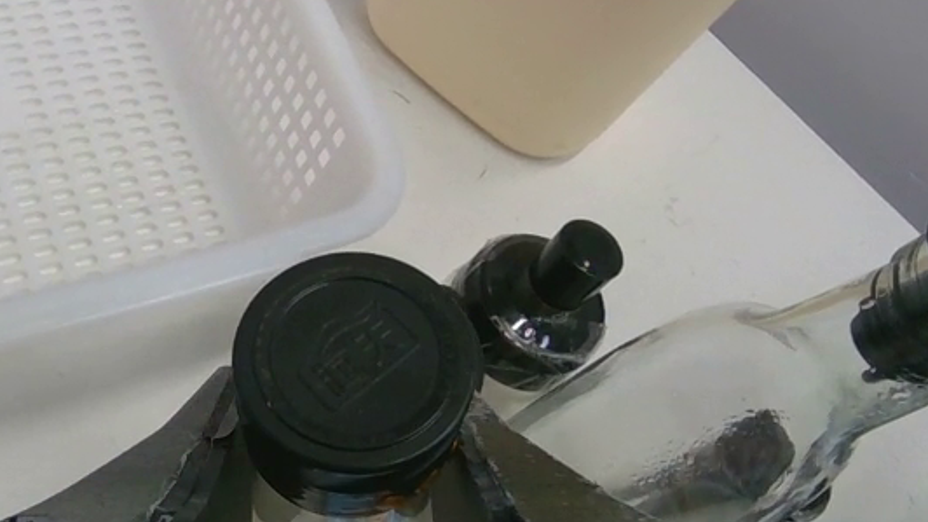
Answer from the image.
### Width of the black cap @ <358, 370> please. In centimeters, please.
3.4 centimeters.

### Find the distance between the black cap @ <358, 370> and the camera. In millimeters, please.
104 millimeters.

